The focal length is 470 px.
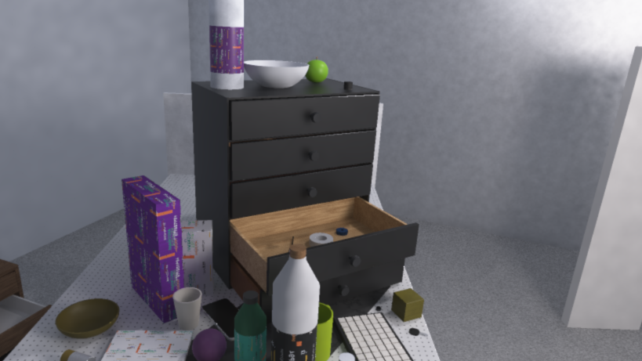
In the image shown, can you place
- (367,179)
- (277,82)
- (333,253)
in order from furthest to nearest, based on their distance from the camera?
(367,179), (277,82), (333,253)

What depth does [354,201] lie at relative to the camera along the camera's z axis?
4.807 feet

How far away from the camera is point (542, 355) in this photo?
246.6cm

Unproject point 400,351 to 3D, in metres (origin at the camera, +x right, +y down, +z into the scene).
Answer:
(0.176, 0.381, 1.034)

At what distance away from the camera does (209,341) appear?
95.7 cm

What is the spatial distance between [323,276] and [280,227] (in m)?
0.278

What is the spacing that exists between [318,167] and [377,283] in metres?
0.359

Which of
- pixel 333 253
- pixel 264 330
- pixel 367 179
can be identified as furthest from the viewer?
pixel 367 179

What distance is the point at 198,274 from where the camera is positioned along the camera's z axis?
3.940 feet

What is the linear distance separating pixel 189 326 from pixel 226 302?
0.125 metres

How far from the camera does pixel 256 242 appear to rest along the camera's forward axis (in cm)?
128.7

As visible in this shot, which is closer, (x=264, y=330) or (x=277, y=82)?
(x=264, y=330)

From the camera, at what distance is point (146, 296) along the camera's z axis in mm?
1167

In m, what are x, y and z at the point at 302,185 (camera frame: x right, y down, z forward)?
(-0.051, 0.015, 1.264)

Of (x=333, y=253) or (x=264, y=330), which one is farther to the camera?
(x=333, y=253)

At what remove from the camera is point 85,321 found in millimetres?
1090

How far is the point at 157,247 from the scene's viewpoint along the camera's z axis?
1.046 m

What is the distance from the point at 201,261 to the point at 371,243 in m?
0.438

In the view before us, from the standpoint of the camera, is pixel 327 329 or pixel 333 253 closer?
pixel 327 329

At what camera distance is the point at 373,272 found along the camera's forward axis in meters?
1.257

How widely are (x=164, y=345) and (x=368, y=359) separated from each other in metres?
0.447

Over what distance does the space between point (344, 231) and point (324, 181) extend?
0.169 metres

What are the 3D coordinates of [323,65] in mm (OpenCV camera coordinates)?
(7, -344, 1389)
